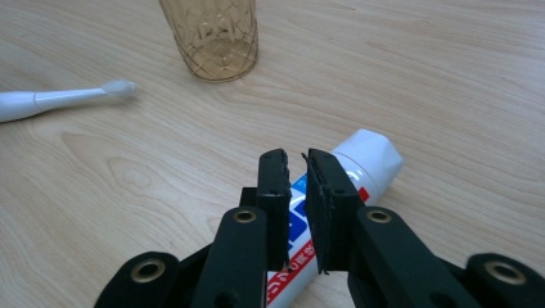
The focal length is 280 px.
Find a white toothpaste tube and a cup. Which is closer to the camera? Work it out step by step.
White toothpaste tube: pixel (369, 158), depth: about 15.1 cm
Cup: pixel (212, 25), depth: about 21.5 cm
Compare the depths: 15.1 < 21.5
Closer to the camera: white toothpaste tube
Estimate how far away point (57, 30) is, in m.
0.33
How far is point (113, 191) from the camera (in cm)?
19.4
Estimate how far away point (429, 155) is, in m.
0.19
